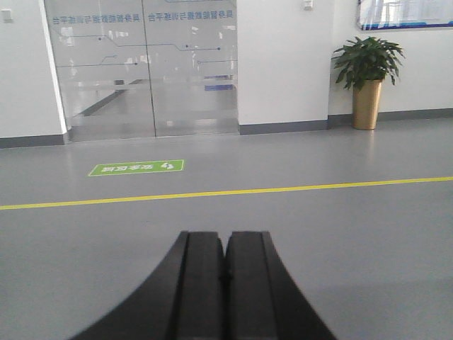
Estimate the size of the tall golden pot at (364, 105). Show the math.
Real size ≈ 48.9 cm
Endpoints: (362, 129), (368, 81)
Size in pixels = √((368 − 362)² + (129 − 81)²) = 48 px
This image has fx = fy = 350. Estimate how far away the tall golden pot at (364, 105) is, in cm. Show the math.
Depth = focal length × real size / size in pixels = 350 × 48.9 / 48 = 356.6 cm
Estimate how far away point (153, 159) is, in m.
3.038
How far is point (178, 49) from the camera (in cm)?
342.9
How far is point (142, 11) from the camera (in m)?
3.311
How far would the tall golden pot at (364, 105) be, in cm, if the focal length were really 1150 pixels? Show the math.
Depth = focal length × real size / size in pixels = 1150 × 48.9 / 48 = 1171.6 cm
